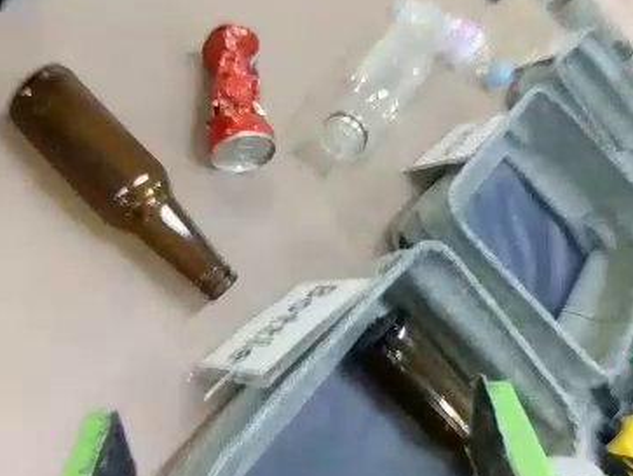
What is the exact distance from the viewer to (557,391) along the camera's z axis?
0.480 metres

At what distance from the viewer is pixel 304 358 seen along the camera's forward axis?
1.229 feet

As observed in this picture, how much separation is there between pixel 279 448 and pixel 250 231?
0.167m

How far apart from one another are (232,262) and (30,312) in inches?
6.10

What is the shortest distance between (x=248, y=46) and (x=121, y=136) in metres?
0.162

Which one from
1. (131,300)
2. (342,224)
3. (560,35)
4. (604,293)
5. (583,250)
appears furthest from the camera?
(560,35)

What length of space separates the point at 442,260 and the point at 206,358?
19.3 cm

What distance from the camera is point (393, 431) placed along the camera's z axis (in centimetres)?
47.3

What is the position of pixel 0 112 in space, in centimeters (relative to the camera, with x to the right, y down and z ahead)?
(-22.4, -9.1, 40.7)

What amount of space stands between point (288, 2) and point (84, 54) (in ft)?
0.826

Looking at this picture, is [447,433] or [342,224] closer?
[447,433]

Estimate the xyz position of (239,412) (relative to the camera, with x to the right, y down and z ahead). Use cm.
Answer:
(-4.5, 10.4, 36.5)

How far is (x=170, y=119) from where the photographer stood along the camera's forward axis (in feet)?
1.597

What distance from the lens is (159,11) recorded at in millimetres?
533

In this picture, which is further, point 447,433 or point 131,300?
point 447,433

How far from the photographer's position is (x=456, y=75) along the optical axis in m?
0.758

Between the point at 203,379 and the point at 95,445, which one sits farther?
the point at 203,379

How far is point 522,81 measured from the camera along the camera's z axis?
79.1 cm

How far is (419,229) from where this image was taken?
53.0cm

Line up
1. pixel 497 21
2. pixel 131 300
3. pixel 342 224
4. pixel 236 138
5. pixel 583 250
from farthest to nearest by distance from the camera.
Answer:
pixel 497 21 > pixel 583 250 > pixel 342 224 > pixel 236 138 > pixel 131 300

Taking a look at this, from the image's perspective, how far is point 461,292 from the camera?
486 millimetres

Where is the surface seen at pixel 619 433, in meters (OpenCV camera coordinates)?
(0.445, 0.280, 0.819)

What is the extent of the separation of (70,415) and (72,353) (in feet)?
0.131
